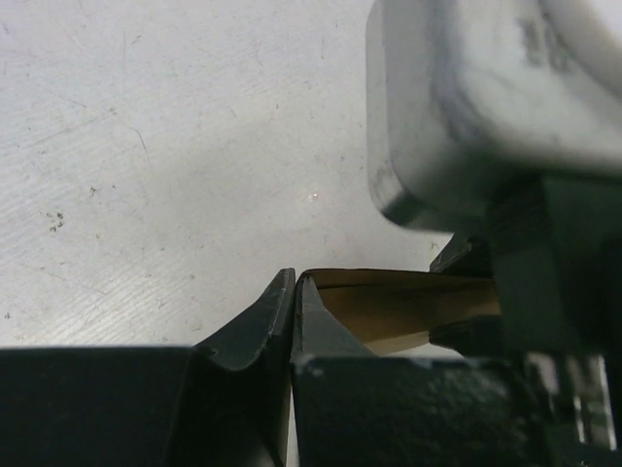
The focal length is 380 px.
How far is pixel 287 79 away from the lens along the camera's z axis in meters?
0.30

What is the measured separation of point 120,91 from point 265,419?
25.4 cm

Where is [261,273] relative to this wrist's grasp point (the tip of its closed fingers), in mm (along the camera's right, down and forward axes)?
(-26, 6, 100)

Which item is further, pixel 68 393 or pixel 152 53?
pixel 152 53

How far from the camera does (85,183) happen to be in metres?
0.23

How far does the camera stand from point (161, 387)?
0.104 feet

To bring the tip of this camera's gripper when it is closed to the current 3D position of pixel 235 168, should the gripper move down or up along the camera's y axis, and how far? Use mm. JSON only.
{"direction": "up", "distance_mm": 65}

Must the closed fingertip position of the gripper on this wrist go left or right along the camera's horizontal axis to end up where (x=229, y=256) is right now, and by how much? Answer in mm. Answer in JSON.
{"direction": "left", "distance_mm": 46}

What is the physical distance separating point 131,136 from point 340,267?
0.535 ft

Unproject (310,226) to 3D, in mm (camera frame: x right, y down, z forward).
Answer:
(1, -8, 271)

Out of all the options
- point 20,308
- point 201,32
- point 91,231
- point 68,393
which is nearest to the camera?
point 68,393

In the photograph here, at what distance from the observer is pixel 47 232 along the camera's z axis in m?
0.21

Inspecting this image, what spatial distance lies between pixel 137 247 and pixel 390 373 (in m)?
0.22

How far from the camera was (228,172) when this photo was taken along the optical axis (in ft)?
0.85

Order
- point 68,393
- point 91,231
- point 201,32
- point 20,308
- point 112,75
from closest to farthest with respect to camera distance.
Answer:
point 68,393 → point 20,308 → point 91,231 → point 112,75 → point 201,32

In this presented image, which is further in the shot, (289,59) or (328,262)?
(289,59)

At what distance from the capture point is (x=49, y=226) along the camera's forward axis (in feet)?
0.70

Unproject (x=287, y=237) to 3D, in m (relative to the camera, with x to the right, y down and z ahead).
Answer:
(-0.015, 0.000, 0.262)

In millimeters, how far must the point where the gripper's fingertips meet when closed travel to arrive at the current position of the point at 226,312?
101

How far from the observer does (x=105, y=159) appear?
235 mm

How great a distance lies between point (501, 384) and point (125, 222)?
0.23 meters

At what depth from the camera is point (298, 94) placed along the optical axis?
0.30m

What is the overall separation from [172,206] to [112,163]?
0.04 m

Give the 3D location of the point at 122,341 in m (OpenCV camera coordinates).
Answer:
(-0.104, 0.057, 0.211)

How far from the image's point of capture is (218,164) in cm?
25.9

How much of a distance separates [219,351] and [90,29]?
0.28m
